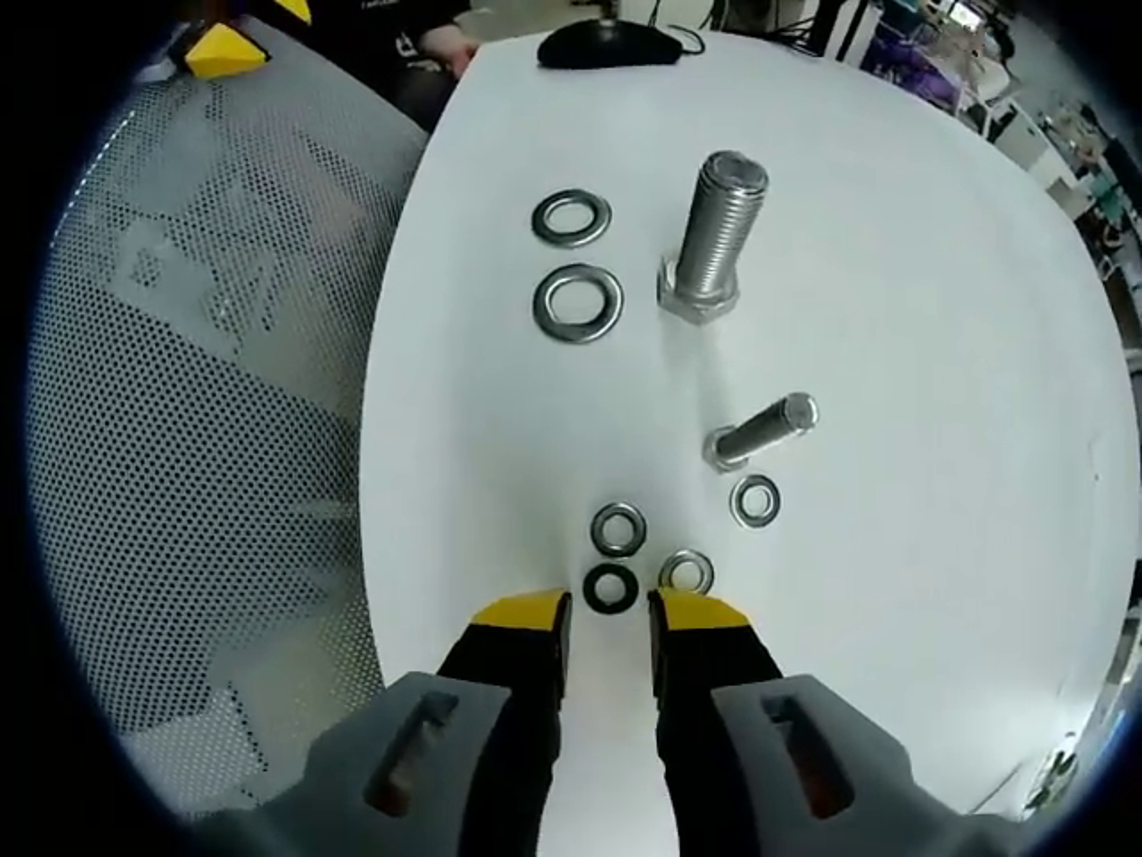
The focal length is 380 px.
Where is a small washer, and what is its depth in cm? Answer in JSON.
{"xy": [616, 509], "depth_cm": 12.8}
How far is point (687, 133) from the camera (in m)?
0.16
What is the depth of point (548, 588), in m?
0.12
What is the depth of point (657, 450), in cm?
13.1
